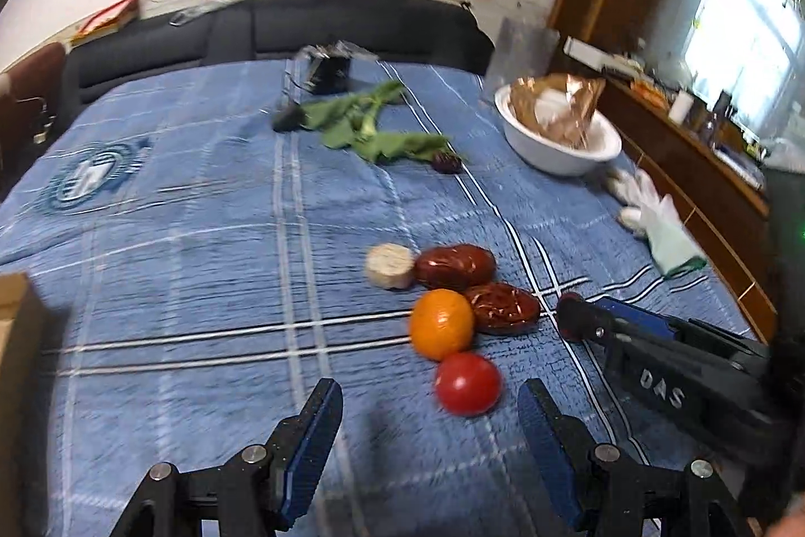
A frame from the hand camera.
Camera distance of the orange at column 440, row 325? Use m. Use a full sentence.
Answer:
In this image, the depth of the orange at column 440, row 325 is roughly 0.157 meters.
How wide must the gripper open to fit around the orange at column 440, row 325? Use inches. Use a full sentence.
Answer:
Side to side, the width of the orange at column 440, row 325 is about 1.2 inches.
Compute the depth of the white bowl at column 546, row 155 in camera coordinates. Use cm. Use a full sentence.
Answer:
From where the picture was taken, the white bowl at column 546, row 155 is about 31.1 centimeters away.
